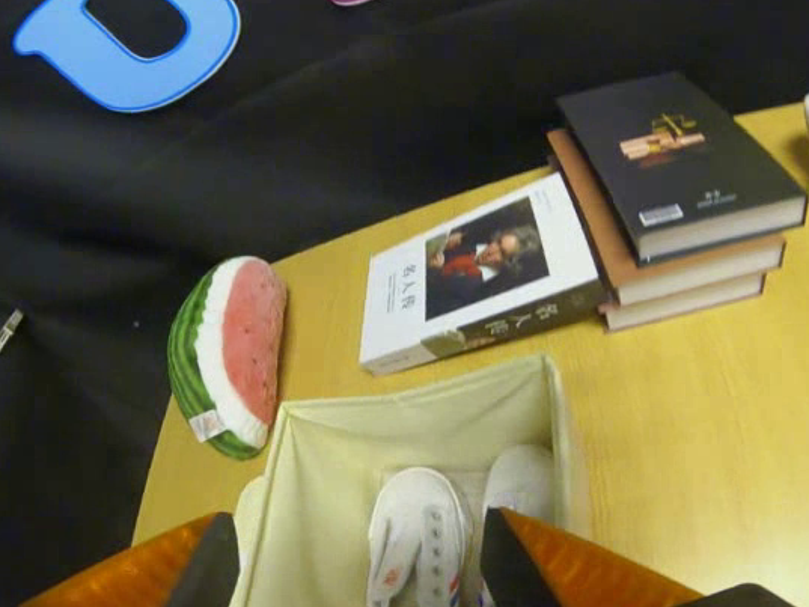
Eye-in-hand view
### What would you say the width of the watermelon-slice toy is in mm?
140 mm

### how far between the watermelon-slice toy @ (228, 354) and the white-covered book @ (476, 274)
Report lengths in mm.
293 mm

### Which one's nearer, the cream fabric storage box or the watermelon-slice toy?
the cream fabric storage box

